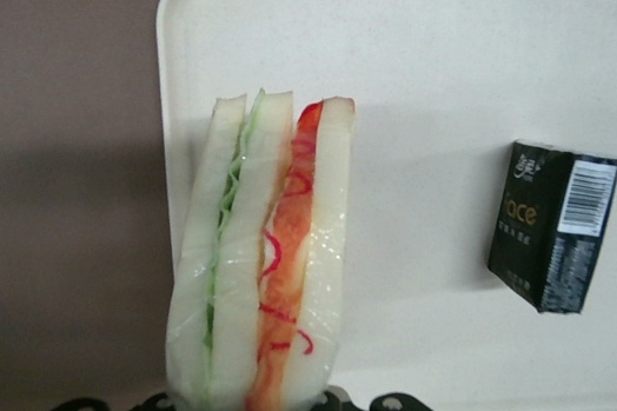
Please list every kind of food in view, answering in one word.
Sandwich
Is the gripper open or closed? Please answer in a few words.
The gripper is open.
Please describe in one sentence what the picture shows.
A sandwich and a small black box with a white barcode label rest on a white surface beside a brown area.
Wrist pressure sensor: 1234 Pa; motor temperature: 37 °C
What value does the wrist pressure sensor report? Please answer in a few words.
1234 Pa
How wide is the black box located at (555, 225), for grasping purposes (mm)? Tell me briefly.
About 52 mm.
